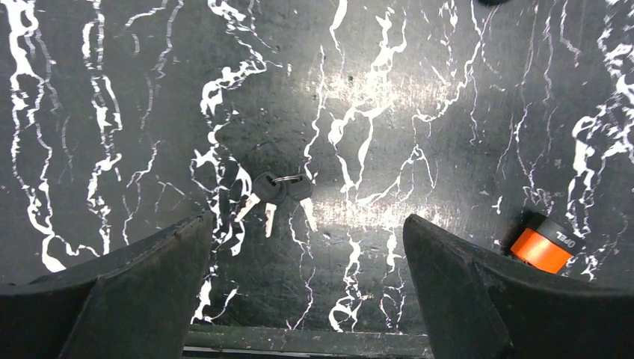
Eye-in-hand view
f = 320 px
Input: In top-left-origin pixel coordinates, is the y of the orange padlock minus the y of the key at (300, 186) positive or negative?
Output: Positive.
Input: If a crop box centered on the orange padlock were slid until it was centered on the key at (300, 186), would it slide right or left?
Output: Left.
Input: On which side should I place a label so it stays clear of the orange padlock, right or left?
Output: Left.
